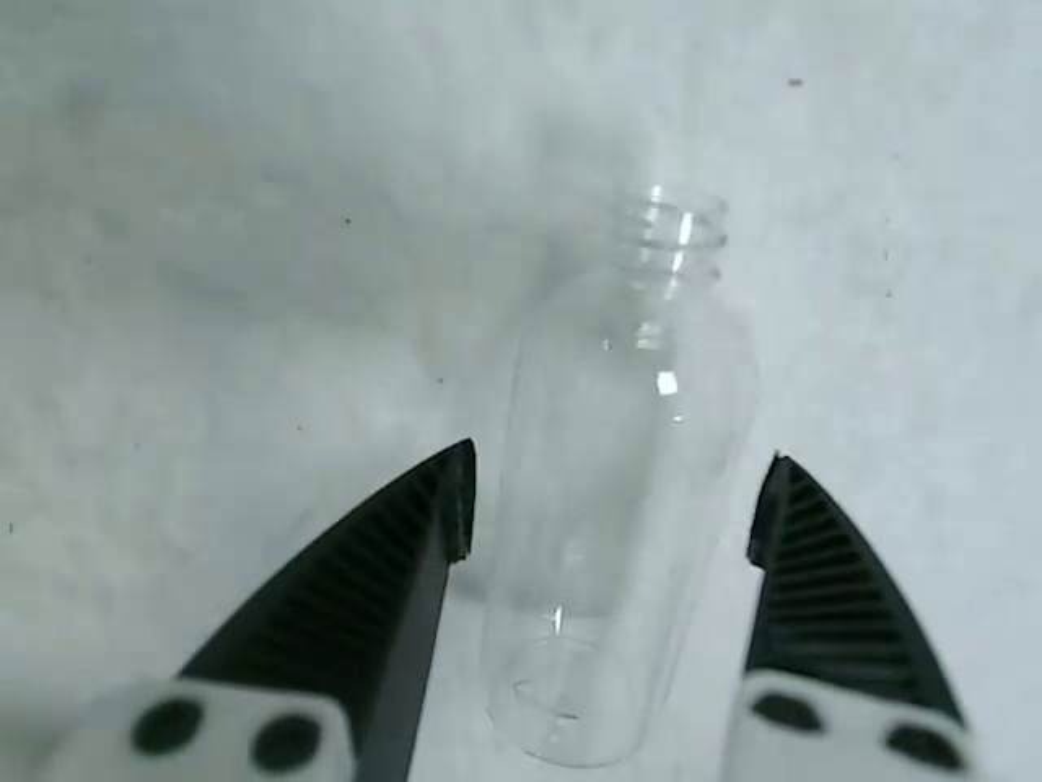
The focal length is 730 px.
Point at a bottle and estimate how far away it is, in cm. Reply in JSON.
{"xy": [635, 375], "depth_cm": 15.4}
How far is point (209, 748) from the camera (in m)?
0.07
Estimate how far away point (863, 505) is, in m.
0.16
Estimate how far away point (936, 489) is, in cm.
16.1
